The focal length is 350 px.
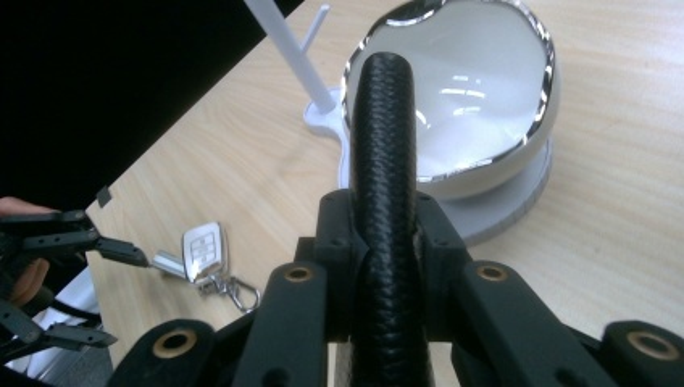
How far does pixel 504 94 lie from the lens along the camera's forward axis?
0.706 feet

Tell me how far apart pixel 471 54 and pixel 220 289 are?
0.275 meters

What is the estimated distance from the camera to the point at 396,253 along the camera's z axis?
84mm

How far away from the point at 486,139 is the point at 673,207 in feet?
0.376

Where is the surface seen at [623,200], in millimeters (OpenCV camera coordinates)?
(178, 5, 220)

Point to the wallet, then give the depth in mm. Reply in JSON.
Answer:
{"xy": [384, 186], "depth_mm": 92}

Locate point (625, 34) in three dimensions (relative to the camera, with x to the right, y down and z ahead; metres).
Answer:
(0.236, -0.132, 0.289)

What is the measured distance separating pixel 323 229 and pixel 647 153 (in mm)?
254

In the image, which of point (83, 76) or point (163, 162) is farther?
point (83, 76)

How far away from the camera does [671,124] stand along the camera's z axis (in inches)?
9.18

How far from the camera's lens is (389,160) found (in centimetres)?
9.5

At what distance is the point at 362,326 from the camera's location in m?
0.080

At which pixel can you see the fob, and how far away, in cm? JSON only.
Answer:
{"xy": [200, 255], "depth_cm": 32.5}

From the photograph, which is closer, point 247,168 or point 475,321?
point 475,321

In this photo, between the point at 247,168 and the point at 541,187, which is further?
the point at 247,168

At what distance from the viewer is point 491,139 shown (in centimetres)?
21.8

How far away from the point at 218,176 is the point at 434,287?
0.387 m

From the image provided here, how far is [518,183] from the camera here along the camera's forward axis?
9.46 inches

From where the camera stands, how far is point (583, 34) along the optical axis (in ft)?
1.011
